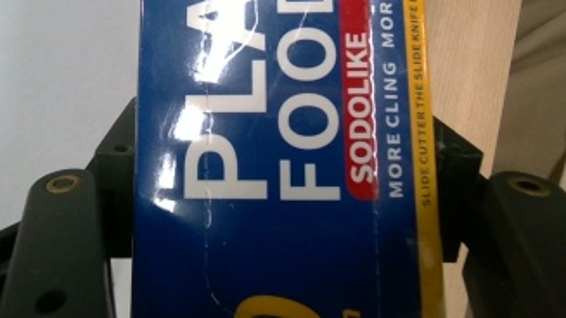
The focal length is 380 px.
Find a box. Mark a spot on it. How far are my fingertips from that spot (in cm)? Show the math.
Where the fingertips would meet: at (263, 117), depth ≈ 11.2 cm
Box: at (279, 118), depth ≈ 7.4 cm
Ahead = object depth − fingertip depth = 7.4 − 11.2 = -3.8 cm
Right of the fingertips ≈ 0.0 cm
Down from the fingertips ≈ 0.0 cm
Total distance = √(ahead² + right² + down²) = √((-3.8)² + 0.0² + 0.0²) = 3.8 cm
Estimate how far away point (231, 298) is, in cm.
6.9
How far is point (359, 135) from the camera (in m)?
0.073
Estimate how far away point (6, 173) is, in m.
0.172
